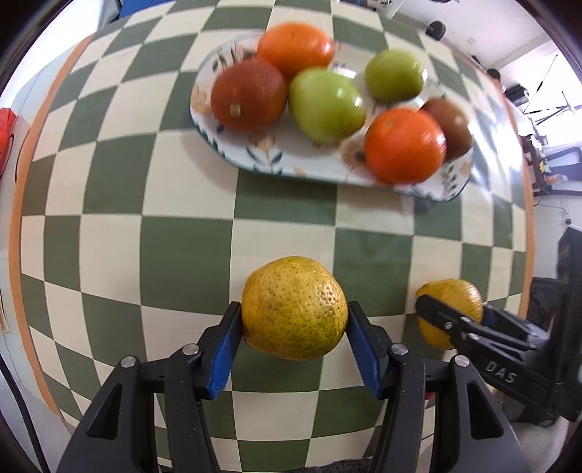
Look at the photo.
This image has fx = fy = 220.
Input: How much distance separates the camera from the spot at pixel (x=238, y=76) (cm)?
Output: Around 11.9 centimeters.
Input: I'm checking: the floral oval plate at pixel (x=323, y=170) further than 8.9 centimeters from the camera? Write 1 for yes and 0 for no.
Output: 1
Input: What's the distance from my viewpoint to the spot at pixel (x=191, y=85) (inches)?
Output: Around 6.4 inches.
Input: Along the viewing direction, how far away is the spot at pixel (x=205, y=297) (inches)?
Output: Around 6.8 inches.
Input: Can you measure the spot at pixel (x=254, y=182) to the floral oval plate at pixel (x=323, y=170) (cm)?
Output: Around 5.7 centimeters.
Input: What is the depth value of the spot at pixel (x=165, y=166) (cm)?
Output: Around 16.4 centimeters.
